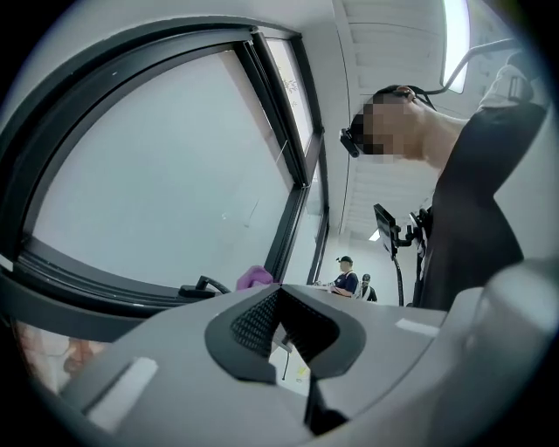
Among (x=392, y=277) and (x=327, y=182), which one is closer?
(x=327, y=182)

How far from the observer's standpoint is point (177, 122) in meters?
0.220

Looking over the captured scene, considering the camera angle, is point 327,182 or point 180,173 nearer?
point 180,173

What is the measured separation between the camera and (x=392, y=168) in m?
1.547

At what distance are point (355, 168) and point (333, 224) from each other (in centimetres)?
207.2

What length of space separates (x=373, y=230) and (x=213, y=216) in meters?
4.111

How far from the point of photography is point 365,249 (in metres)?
3.565

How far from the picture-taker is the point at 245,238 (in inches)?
21.54

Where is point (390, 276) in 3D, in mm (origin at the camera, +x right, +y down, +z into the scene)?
(3269, 1591, 3060)

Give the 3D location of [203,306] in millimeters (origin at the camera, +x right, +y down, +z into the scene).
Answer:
(-48, 52, 67)

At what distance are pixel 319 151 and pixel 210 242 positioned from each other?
122.5cm

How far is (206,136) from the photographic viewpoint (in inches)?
11.94

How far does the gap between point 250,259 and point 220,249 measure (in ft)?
0.650

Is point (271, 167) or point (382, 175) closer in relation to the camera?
point (271, 167)

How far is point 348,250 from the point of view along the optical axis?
3615mm

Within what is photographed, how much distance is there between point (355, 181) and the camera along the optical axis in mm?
2064

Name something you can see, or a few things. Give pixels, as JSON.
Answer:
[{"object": "purple cloth", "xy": [255, 277]}]

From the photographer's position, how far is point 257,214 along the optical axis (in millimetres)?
595
